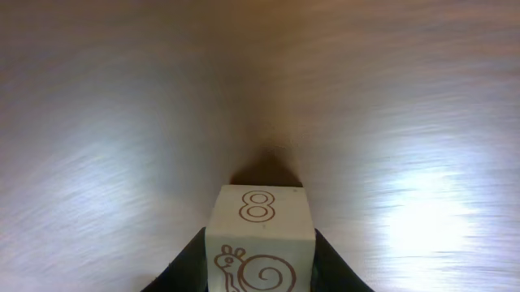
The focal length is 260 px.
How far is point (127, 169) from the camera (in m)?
0.10
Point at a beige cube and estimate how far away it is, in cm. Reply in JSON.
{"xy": [261, 238], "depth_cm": 7.2}
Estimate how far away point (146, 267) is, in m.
0.13
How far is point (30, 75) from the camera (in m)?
0.09
